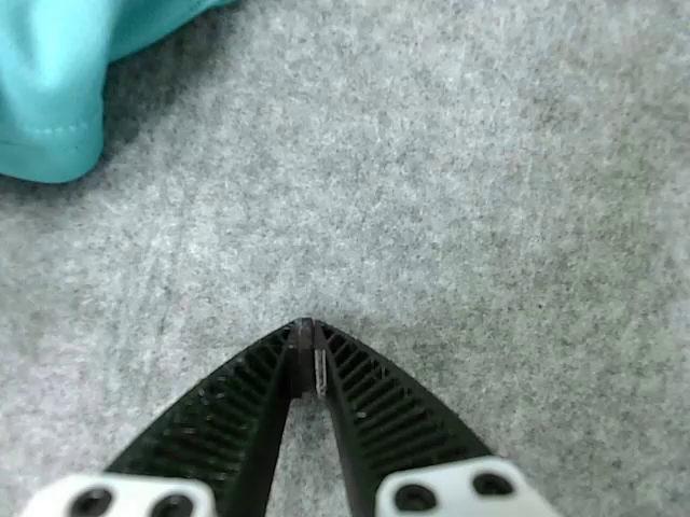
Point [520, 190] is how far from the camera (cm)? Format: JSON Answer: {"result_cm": 12.0}
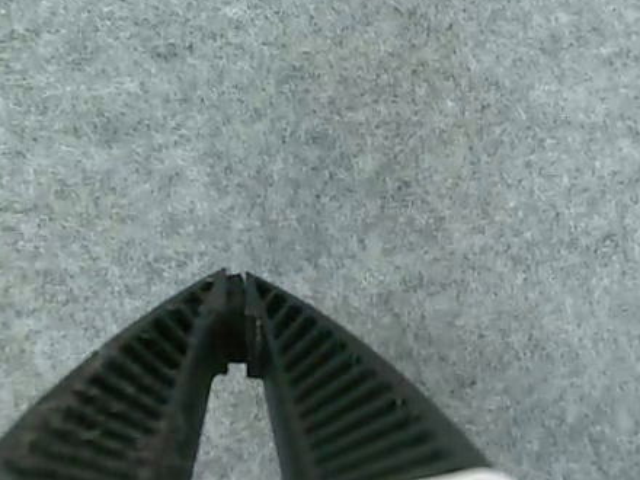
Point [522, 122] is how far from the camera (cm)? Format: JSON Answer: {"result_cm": 20.6}
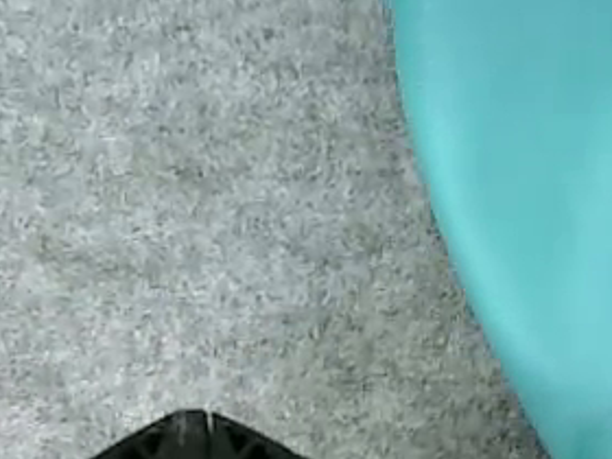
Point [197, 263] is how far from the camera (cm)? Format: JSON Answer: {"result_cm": 21.8}
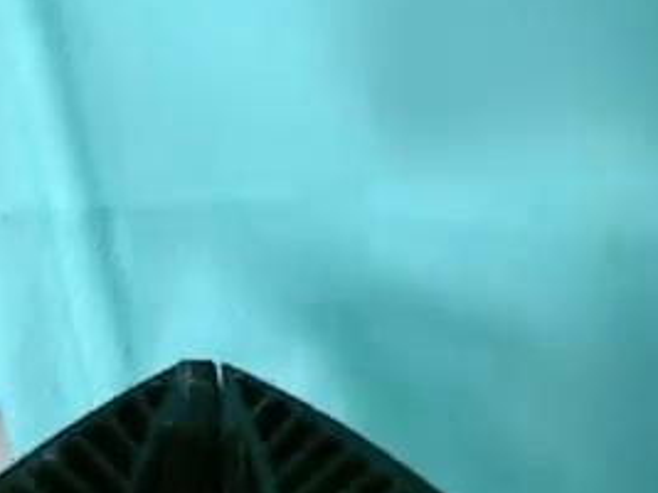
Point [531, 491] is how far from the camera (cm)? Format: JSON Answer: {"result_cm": 18.9}
